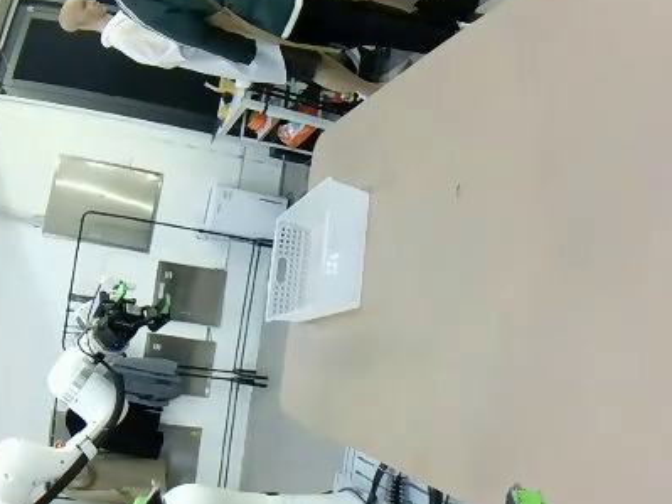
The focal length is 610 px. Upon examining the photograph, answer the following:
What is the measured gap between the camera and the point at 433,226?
0.769 metres

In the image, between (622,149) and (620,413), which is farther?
(622,149)

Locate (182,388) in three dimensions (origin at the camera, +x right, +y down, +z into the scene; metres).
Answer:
(-1.058, 0.927, 4.043)

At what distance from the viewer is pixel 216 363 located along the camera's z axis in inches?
164.50

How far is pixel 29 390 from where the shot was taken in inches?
145.16

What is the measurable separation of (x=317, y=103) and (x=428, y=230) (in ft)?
8.490

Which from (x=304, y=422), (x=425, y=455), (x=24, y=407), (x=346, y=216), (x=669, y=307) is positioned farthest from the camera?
(x=24, y=407)

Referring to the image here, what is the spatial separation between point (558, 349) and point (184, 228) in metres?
3.872

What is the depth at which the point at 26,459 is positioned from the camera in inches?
40.59

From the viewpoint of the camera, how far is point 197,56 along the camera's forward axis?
227.0 centimetres

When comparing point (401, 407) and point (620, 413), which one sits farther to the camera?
point (401, 407)

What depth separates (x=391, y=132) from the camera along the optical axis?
93.3cm

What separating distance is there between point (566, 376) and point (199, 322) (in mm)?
3845

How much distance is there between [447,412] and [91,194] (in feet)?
12.467

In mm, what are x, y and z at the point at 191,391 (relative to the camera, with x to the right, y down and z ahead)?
(-1006, 956, 4072)

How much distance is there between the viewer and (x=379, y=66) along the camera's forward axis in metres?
3.232

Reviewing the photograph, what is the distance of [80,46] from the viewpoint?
156.90 inches
